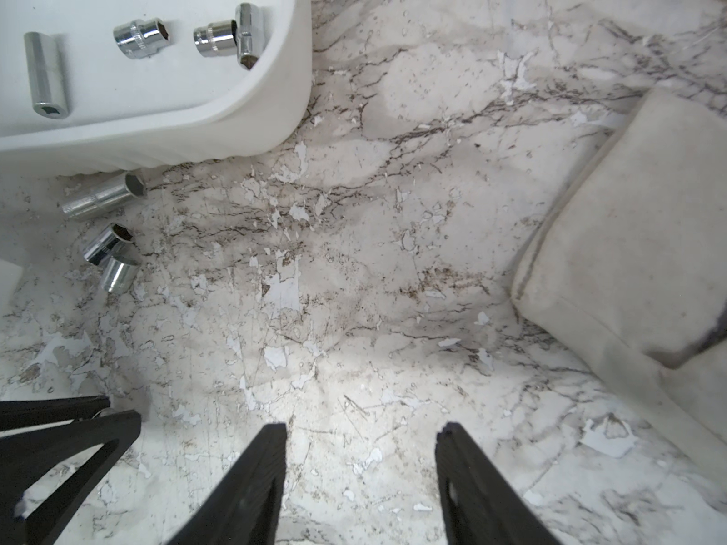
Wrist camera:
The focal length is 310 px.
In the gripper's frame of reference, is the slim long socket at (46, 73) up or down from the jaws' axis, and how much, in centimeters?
You'd move 10.7 centimeters up.

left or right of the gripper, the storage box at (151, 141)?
Left, as far as I can tell.

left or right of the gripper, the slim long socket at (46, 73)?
Left, as far as I can tell.

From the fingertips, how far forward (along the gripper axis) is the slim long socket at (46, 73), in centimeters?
17.2 centimeters from the fingertips.

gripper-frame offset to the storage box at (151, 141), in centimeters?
Move the gripper 9.5 centimeters left, 7.4 centimeters up and 8.9 centimeters forward.

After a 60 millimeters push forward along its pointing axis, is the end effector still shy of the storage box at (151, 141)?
Yep

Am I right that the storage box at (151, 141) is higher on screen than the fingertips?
Yep.

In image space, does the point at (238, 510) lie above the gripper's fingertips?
Nope.

